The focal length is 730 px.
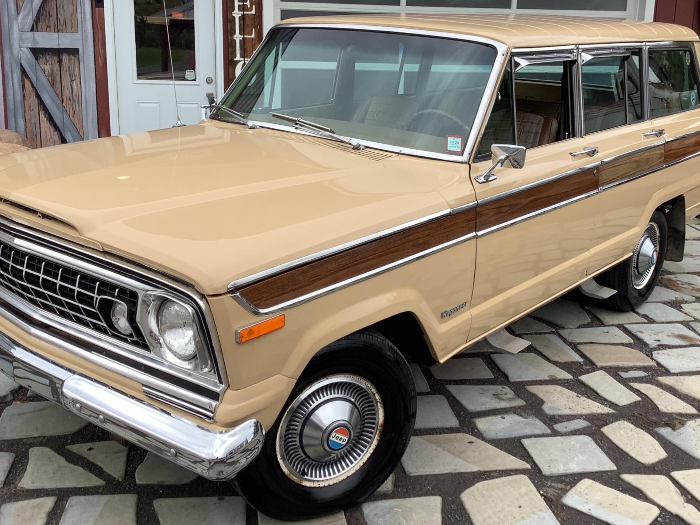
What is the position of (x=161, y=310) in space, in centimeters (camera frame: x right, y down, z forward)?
(-59, 15, 225)

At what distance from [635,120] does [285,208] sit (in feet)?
8.91

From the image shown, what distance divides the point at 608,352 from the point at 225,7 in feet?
17.5

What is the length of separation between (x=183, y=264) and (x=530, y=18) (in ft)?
9.39

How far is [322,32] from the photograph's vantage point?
377cm

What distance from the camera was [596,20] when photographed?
15.0 ft

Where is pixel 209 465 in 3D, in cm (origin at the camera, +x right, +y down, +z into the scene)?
(-42, 61, 217)

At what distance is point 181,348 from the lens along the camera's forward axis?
228cm

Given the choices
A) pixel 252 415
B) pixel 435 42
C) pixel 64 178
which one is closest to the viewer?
pixel 252 415

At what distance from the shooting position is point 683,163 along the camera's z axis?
478 cm

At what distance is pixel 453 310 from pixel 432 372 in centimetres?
103

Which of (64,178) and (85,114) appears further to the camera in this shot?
(85,114)

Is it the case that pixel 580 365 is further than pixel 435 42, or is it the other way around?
pixel 580 365

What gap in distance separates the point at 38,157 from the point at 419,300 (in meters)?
1.75

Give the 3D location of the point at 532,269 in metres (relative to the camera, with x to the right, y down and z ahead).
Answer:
(0.89, 0.03, 3.57)

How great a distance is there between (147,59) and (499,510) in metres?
6.27

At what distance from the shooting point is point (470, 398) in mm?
3794

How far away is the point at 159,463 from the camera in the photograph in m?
3.12

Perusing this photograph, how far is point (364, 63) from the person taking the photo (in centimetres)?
353

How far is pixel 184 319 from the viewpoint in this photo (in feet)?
7.34

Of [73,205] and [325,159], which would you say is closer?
[73,205]

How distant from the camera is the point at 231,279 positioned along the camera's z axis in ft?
7.07

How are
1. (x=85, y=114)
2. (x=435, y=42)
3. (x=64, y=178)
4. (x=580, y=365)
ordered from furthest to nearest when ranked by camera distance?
(x=85, y=114)
(x=580, y=365)
(x=435, y=42)
(x=64, y=178)
